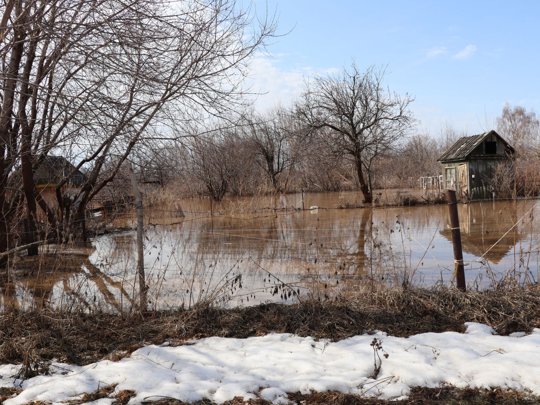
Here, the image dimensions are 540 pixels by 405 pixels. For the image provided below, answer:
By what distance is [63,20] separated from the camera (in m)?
5.81

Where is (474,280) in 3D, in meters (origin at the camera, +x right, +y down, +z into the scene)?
(3.02, 1.15, 6.48)

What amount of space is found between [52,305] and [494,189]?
23.4m

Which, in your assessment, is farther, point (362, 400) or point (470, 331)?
point (470, 331)

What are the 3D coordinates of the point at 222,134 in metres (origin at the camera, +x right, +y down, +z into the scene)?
(-0.88, -1.25, 7.96)

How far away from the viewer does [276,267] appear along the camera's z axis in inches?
344

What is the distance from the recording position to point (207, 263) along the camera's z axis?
9.30 metres

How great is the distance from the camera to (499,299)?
5.10 meters

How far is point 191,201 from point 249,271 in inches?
933

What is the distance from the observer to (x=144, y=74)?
20.6ft

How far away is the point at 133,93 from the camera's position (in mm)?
7472

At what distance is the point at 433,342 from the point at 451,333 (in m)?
0.33

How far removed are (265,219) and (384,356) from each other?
47.3 ft

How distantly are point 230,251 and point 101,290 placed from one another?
392 centimetres

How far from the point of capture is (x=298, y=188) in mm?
36512

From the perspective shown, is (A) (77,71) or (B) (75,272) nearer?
(A) (77,71)

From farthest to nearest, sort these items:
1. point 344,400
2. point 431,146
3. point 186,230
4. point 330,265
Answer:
point 431,146 > point 186,230 > point 330,265 > point 344,400

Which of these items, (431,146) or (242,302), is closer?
(242,302)

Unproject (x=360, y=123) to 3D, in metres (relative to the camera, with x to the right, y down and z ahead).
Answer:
(4.75, -4.15, 22.91)

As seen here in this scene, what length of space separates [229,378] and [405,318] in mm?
2286

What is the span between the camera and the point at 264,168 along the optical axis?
113 ft

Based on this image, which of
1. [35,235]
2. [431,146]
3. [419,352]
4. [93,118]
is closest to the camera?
[419,352]

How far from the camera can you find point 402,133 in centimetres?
2310
